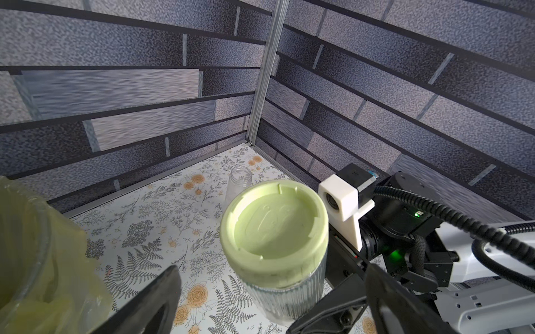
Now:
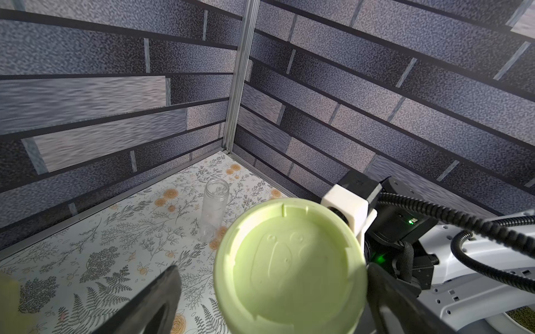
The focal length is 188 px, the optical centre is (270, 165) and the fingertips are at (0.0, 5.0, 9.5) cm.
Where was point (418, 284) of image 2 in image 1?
[434, 278]
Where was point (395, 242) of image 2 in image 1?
[404, 235]
